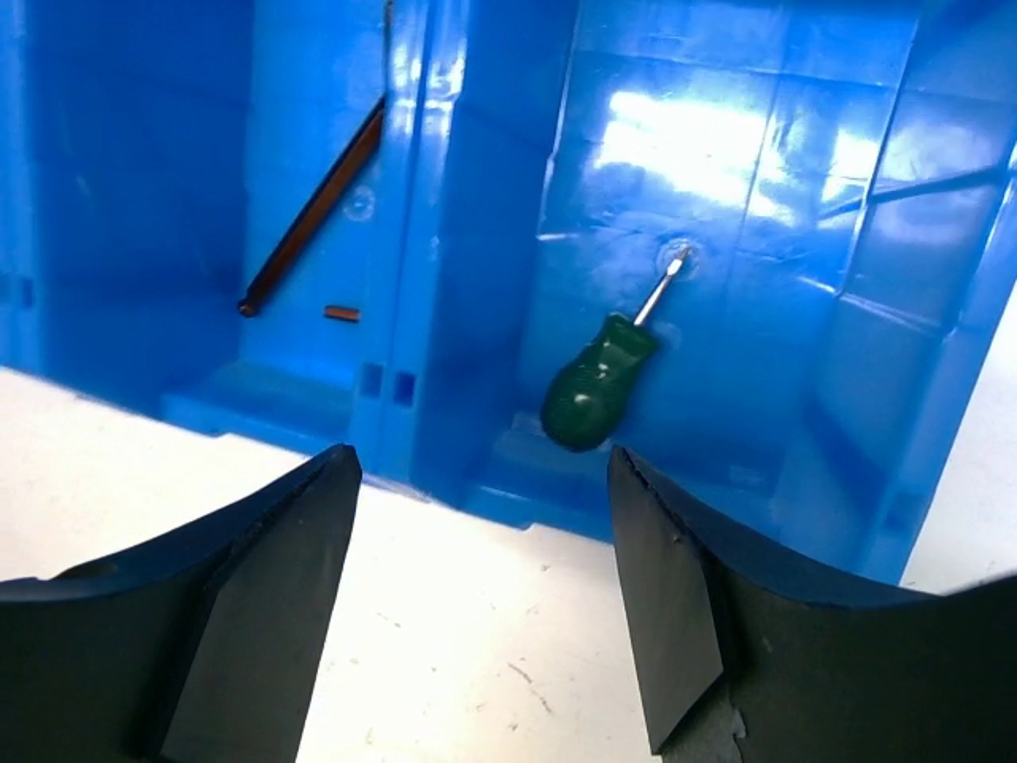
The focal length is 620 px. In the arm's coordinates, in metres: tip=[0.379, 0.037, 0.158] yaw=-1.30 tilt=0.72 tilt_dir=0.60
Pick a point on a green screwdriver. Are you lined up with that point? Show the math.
Green screwdriver: pixel (596, 385)
Spot straight below the gripper: (571, 375)
Offset right in the picture ~ 0.012 m
Offset up in the picture ~ -0.003 m
Picture right, in the arm's axes = (cos(yaw), sin(yaw)) = (cos(-1.30), sin(-1.30)) = (0.267, -0.964)
Picture up, in the arm's axes = (-sin(yaw), cos(yaw)) = (0.964, 0.267)
Move = offset right * picture right + offset up * picture up = 0.012 * (0.267, -0.964) + (-0.003) * (0.964, 0.267) = (0.000, -0.012) m
New position = tip + move = (0.379, 0.037) + (0.000, -0.012) = (0.379, 0.025) m
Distance to move = sqrt(0.000**2 + (-0.012)**2) = 0.012 m
Lined up (within 0.02 m)? 0.012 < 0.02, so yes
